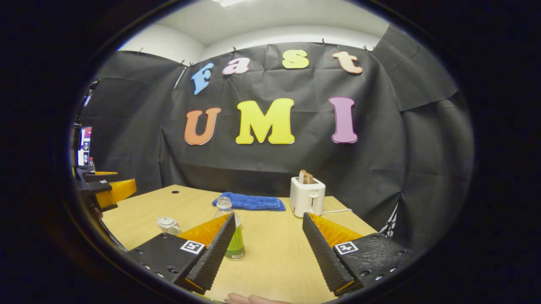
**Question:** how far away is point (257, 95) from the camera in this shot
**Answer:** Roughly 82.1cm

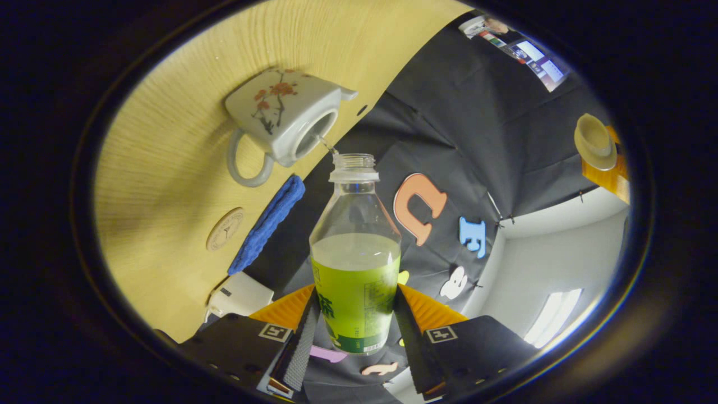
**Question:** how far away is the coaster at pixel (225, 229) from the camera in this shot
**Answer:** Roughly 26.0cm

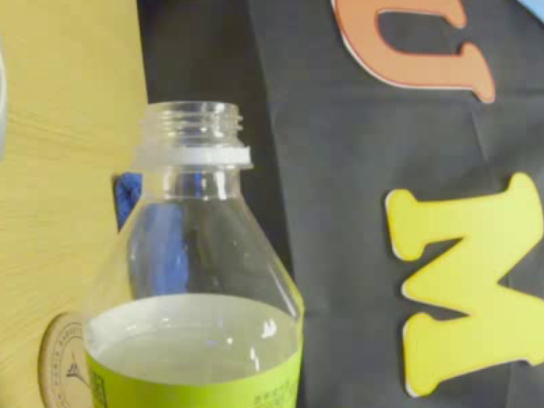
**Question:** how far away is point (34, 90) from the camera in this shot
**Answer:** Roughly 31.3cm

